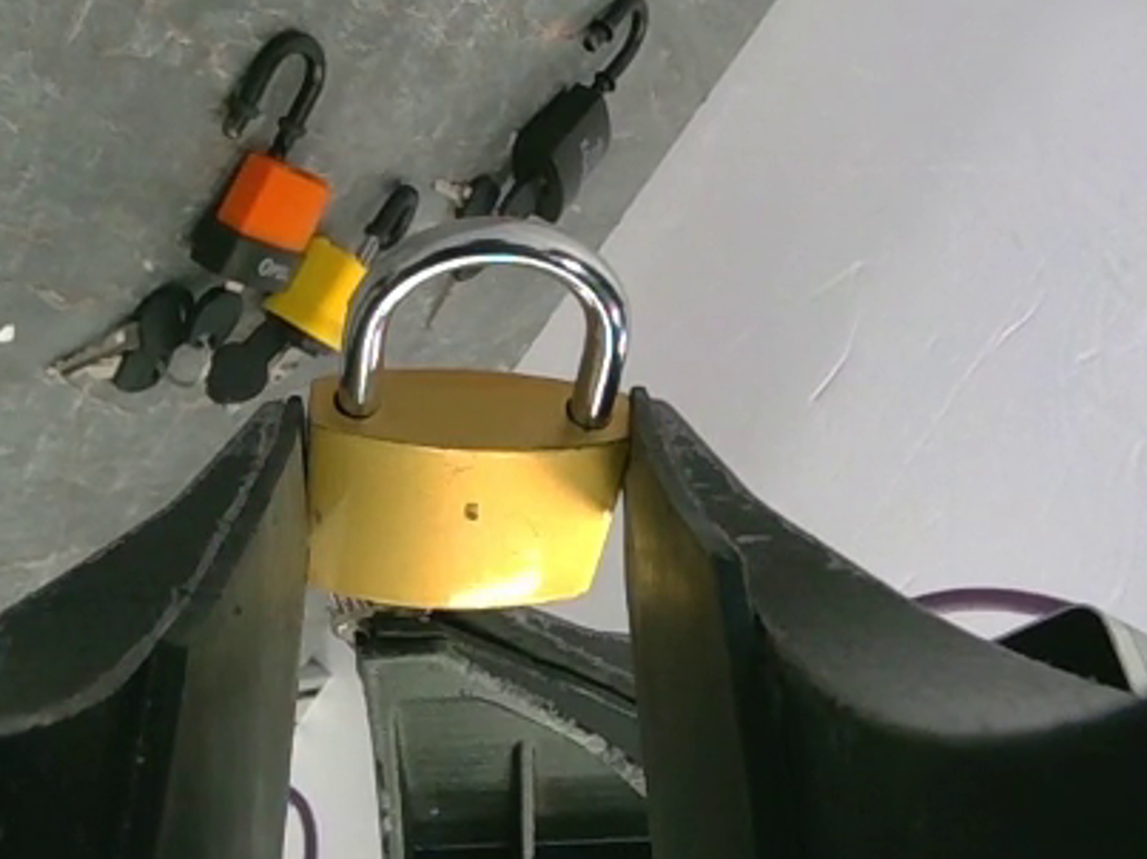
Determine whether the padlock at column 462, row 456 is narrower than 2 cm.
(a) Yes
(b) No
(b) No

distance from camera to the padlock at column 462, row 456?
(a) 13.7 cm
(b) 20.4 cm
(a) 13.7 cm

